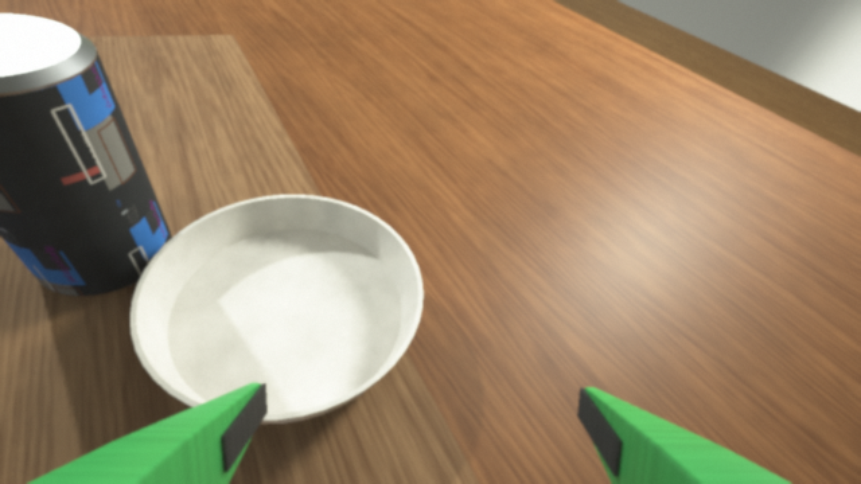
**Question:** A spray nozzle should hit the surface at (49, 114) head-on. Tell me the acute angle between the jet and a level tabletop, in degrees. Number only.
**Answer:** 0

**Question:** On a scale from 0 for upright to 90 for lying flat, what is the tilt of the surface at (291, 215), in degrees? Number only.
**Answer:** 18

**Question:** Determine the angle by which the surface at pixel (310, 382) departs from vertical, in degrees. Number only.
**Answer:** 90

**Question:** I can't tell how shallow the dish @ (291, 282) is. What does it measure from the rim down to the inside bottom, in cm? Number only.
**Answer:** 2.3

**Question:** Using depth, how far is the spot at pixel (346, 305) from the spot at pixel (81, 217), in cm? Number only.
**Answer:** 13.1

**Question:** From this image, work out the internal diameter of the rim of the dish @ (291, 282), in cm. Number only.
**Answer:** 13.7

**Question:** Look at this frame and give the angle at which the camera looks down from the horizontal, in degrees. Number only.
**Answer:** 45

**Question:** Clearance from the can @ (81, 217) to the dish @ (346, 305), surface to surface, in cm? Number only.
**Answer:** 1.3

